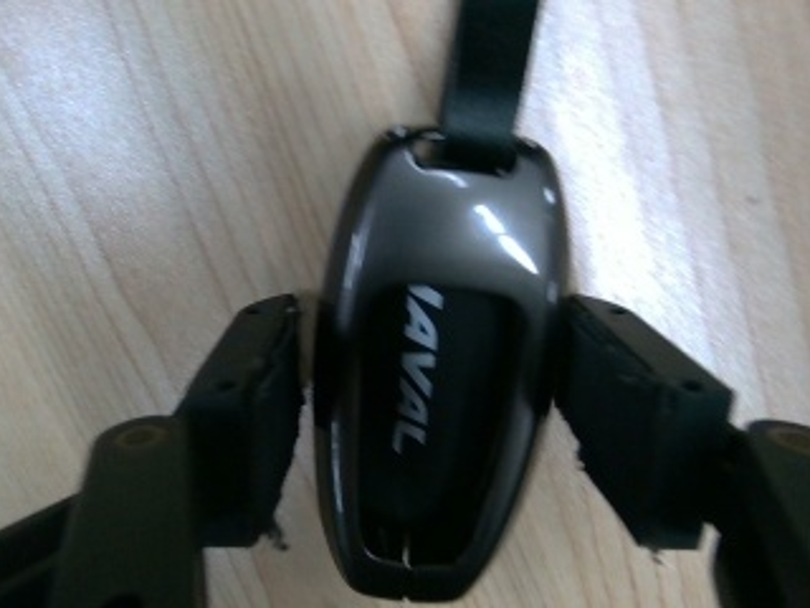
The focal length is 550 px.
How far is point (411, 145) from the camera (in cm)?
7.9
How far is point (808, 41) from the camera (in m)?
0.092
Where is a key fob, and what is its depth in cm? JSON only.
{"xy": [444, 285], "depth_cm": 8.1}
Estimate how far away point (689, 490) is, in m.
0.068
